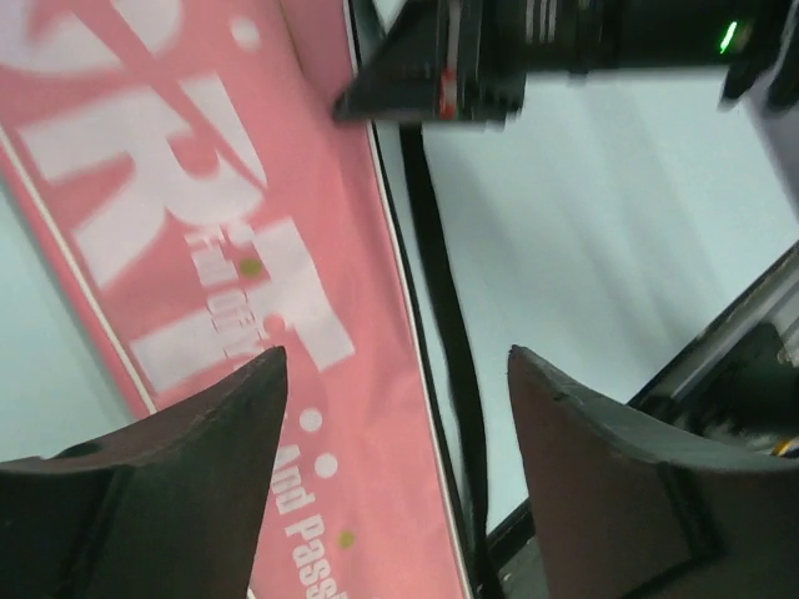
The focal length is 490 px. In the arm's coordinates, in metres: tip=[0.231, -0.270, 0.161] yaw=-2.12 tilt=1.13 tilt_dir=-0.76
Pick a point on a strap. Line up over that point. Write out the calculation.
Strap: at (467, 406)
Spot straight below the gripper: (291, 379)
Error right in the image: about 0.121 m
Error up in the image: about -0.016 m
Image right, in the arm's axes = (cos(yaw), sin(yaw)) = (cos(-2.12), sin(-2.12)) = (-0.522, -0.853)
Image up, in the arm's axes = (-sin(yaw), cos(yaw)) = (0.853, -0.522)
Move = error right * image right + error up * image up = 0.121 * (-0.522, -0.853) + (-0.016) * (0.853, -0.522) = (-0.077, -0.095) m
Target = tip + move = (0.231, -0.270) + (-0.077, -0.095) = (0.154, -0.365) m
Distance to move = sqrt((-0.077)^2 + (-0.095)^2) = 0.122 m
Lined up before moving (within 0.02 m)? 0.122 >= 0.02, so no
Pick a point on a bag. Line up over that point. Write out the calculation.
Bag: at (204, 211)
Spot straight below the gripper: (291, 379)
Error right in the image: about -0.054 m
Error up in the image: about 0.091 m
Image right, in the arm's axes = (cos(yaw), sin(yaw)) = (cos(-2.12), sin(-2.12)) = (-0.522, -0.853)
Image up, in the arm's axes = (-sin(yaw), cos(yaw)) = (0.853, -0.522)
Move = error right * image right + error up * image up = -0.054 * (-0.522, -0.853) + 0.091 * (0.853, -0.522) = (0.106, -0.001) m
Target = tip + move = (0.231, -0.270) + (0.106, -0.001) = (0.337, -0.271) m
Distance to move = sqrt(0.106^2 + (-0.001)^2) = 0.106 m
Lined up before moving (within 0.02 m)? 0.106 >= 0.02, so no
